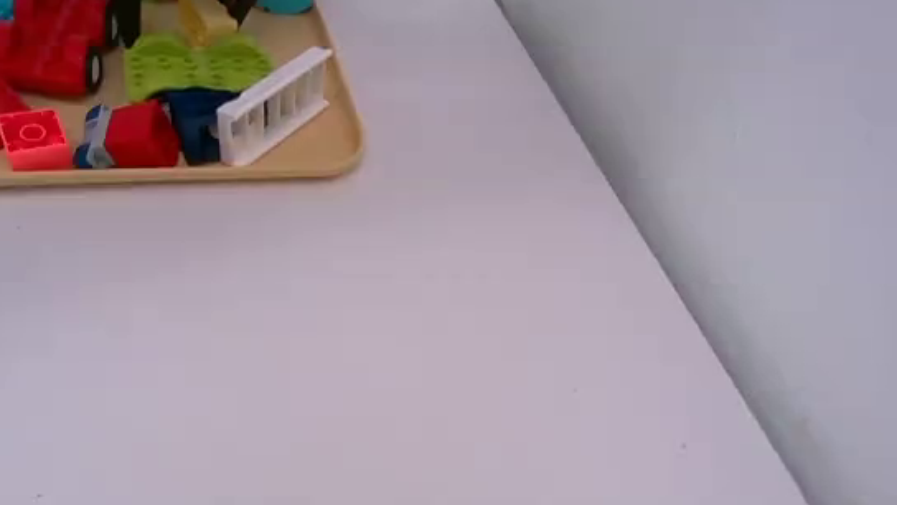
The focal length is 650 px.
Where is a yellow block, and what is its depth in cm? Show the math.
Pixel: (206, 22)
Edges: (180, 22), (218, 3)
Apparent size = sqrt((218 - 180)^2 + (22 - 3)^2) = 42 px
Real size: about 3.0 cm
Depth = focal length * real size / apparent size = 650 * 3.0 / 42 = 46.4 cm
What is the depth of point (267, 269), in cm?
37.2
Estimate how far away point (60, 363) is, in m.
0.316
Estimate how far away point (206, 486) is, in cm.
29.9
